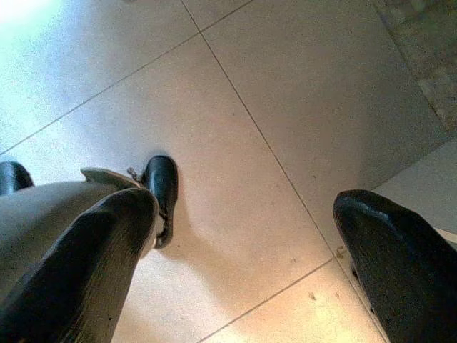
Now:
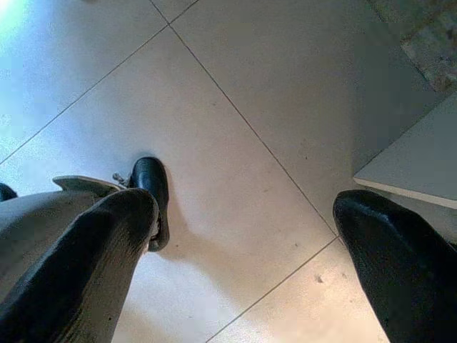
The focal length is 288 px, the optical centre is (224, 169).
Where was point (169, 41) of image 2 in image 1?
[198, 48]
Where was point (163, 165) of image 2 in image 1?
[177, 165]
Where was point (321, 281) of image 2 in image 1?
[315, 298]
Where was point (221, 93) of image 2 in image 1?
[240, 103]
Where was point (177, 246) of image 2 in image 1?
[178, 246]
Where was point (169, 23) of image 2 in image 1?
[200, 31]
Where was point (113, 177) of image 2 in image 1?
[128, 171]
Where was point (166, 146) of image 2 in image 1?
[181, 147]
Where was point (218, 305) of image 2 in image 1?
[211, 310]
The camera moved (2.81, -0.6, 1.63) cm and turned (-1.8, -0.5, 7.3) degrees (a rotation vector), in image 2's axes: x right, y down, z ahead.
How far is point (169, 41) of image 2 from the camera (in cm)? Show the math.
Same point in image 1: (198, 48)
Lens distortion: small
Corrected for the turn = (198, 48) rotated by (1.8, 0.5, -7.3) degrees = (184, 42)
Shift in x = 184 - 169 = 15 px
Pixels from centre = 184 - 224 = -40 px
Depth = (focal length * move right - pixels from centre * move ahead) / shift = (288 * 2.81 - (-40) * 1.63) / 15 = (809.28 - (-65.2)) / 15 = 874.48 / 15 = 58.3 cm
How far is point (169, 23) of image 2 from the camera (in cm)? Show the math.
Same point in image 1: (200, 31)
Lens distortion: small
Corrected for the turn = (200, 31) rotated by (1.8, 0.5, -7.3) degrees = (184, 24)
Shift in x = 184 - 169 = 15 px
Pixels from centre = 184 - 224 = -40 px
Depth = (focal length * move right - pixels from centre * move ahead) / shift = (288 * 2.81 - (-40) * 1.63) / 15 = (809.28 - (-65.2)) / 15 = 874.48 / 15 = 58.3 cm
